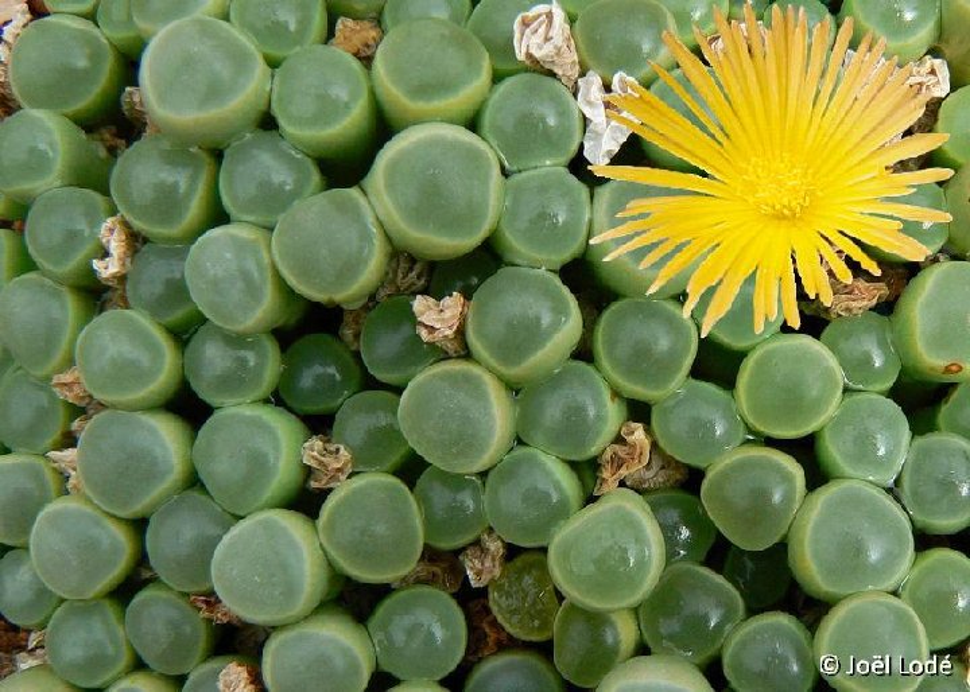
The dried plant debris at x=861, y=292 lies at a distance from the flower center at x=778, y=187 of about 14 mm.
The depth of point x=615, y=450 is 154 mm.
Going straight from point x=276, y=548 to point x=615, y=450 covers 37 mm.
The direct distance between point x=249, y=273 and point x=857, y=108 works out to 67 mm.
The depth of the flower center at x=778, y=187 is 158 mm.
